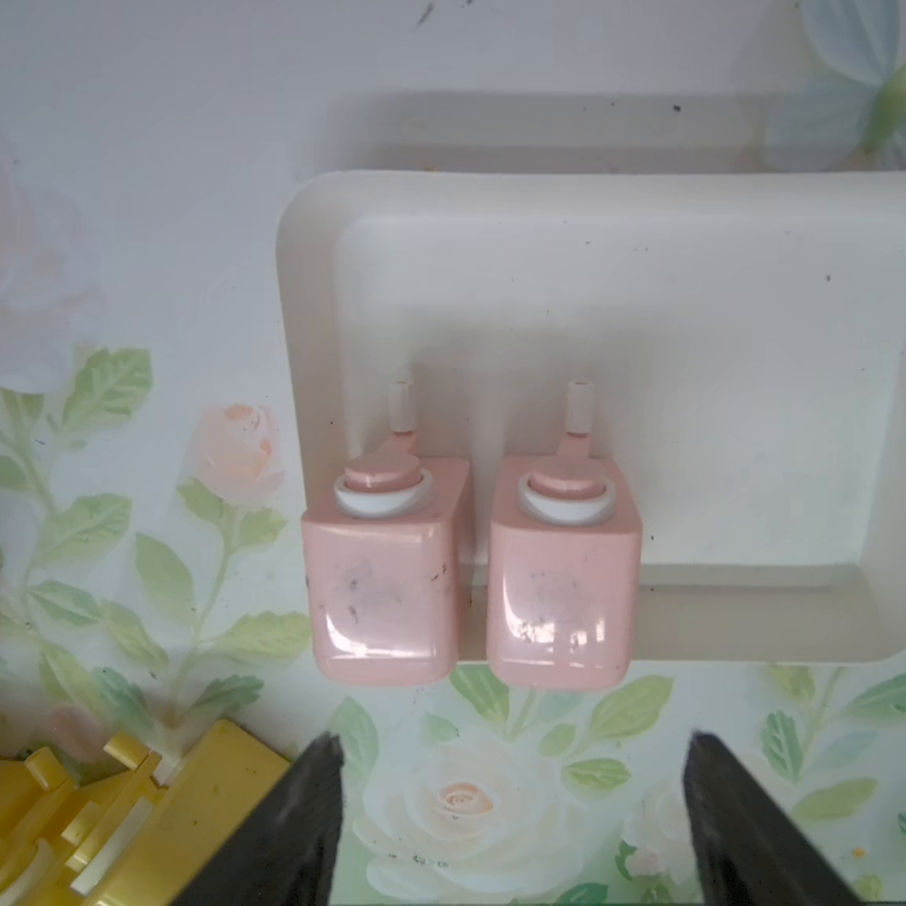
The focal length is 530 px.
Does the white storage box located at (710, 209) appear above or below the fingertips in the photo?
above
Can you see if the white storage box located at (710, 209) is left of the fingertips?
no
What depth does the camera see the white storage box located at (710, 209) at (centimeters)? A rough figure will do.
22
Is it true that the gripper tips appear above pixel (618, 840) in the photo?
yes
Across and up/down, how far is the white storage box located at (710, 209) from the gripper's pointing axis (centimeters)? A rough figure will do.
8 right and 8 up
